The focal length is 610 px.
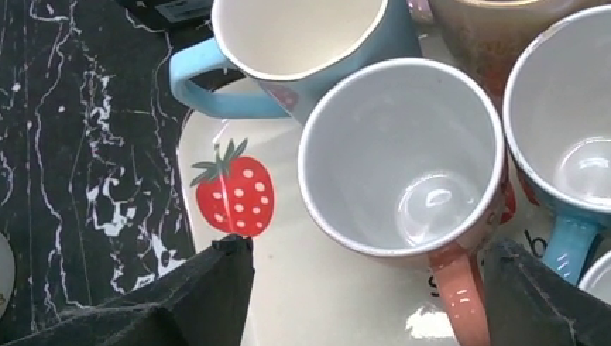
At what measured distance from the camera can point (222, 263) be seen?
0.128m

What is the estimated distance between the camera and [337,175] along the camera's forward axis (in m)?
0.268

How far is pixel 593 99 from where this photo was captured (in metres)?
0.259

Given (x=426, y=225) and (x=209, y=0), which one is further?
(x=209, y=0)

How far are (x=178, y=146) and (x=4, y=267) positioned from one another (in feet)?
0.462

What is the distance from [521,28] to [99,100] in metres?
0.308

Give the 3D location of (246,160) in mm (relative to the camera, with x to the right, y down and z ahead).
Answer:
(-34, -8, 379)

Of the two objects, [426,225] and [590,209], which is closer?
[590,209]

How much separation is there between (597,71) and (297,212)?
182mm

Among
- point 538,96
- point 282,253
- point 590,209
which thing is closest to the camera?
point 590,209

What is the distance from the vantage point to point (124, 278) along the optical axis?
0.390m

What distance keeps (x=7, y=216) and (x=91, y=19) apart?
150mm

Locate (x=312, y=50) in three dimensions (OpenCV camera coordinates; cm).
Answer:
(0.4, -5.6, 28.2)

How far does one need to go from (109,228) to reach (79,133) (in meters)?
0.076

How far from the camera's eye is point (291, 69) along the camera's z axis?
28.0 cm

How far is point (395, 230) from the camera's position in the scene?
1.041ft

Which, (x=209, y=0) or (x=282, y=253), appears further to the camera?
(x=209, y=0)

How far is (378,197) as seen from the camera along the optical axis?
30.4 cm

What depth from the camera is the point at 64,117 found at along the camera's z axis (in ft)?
1.474

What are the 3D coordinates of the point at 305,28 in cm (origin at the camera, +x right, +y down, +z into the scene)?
(0.1, -6.5, 28.1)

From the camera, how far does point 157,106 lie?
0.422 meters

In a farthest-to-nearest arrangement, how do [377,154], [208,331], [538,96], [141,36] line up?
[141,36] → [377,154] → [538,96] → [208,331]
